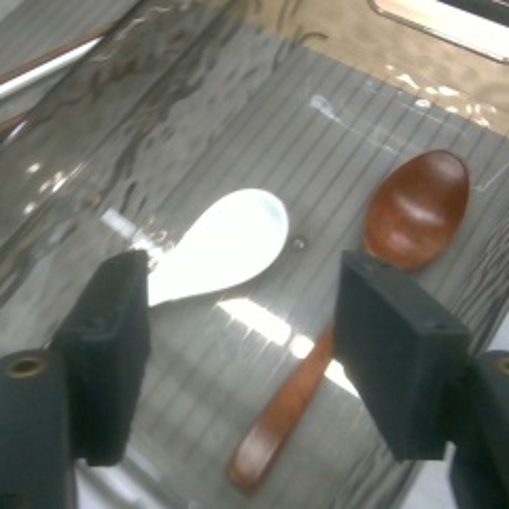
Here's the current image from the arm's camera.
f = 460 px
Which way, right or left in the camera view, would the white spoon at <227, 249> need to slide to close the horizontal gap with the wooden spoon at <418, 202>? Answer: right
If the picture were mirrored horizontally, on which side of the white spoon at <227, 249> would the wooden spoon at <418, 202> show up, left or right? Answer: left
